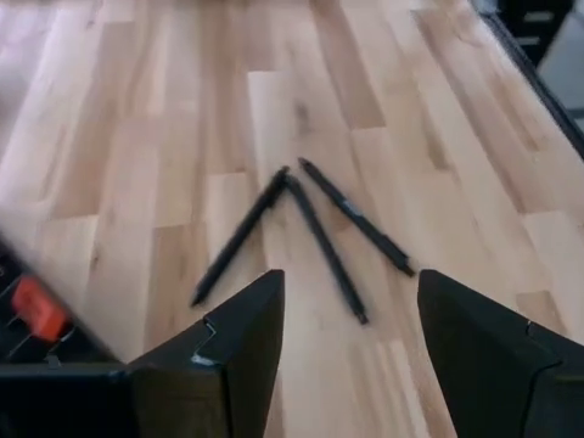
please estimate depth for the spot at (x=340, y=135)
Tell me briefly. Estimated at 389 millimetres.
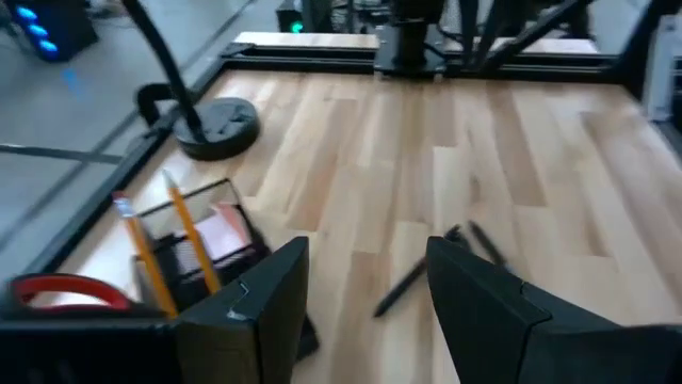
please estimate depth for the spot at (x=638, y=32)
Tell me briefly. Estimated at 536 millimetres.
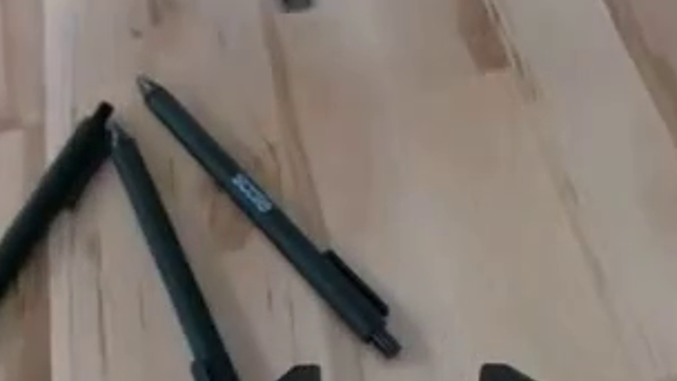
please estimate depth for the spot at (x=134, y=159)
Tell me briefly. Estimated at 266 millimetres.
